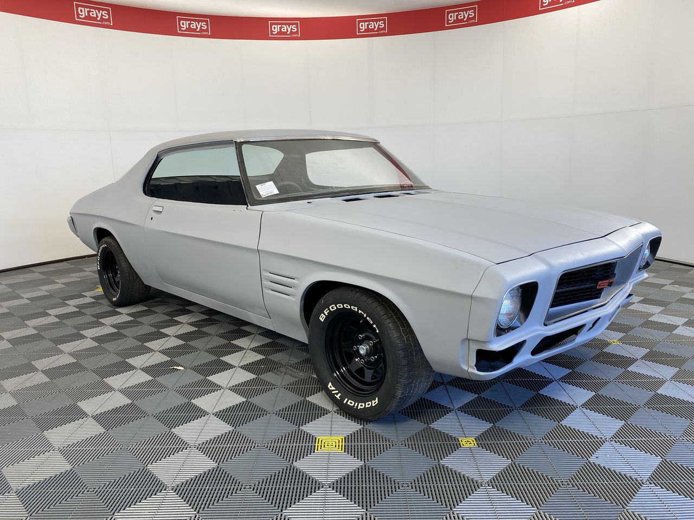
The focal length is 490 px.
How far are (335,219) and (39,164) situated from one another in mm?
5392

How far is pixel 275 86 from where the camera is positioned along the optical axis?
24.1ft

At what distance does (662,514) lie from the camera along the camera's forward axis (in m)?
1.72

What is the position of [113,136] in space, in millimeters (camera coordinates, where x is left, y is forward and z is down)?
(3136, 6633, -1664)

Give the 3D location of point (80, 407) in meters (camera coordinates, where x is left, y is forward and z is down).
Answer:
(1.38, 2.56, 0.76)

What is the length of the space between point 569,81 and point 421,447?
5.63 m

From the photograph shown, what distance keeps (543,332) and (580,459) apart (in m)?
0.56

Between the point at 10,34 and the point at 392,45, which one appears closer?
the point at 10,34

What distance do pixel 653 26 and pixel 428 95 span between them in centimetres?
282

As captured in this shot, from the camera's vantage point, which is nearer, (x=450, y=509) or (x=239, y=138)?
(x=450, y=509)

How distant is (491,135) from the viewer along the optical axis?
6914mm

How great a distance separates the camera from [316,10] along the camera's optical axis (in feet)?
22.6

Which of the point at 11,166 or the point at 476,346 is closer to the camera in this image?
the point at 476,346

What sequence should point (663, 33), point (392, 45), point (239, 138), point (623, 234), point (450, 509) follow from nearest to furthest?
point (450, 509) < point (623, 234) < point (239, 138) < point (663, 33) < point (392, 45)

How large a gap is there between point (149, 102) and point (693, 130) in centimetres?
666

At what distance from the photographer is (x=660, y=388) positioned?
262 centimetres

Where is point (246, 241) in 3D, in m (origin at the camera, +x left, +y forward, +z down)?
(0.54, 2.66, -0.10)

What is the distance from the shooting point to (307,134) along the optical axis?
3244 mm

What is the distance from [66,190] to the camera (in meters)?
6.38

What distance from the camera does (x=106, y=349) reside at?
10.9 feet

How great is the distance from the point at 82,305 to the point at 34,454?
245 cm

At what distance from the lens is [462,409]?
245 centimetres

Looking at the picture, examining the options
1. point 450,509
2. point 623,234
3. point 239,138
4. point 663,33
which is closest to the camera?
point 450,509
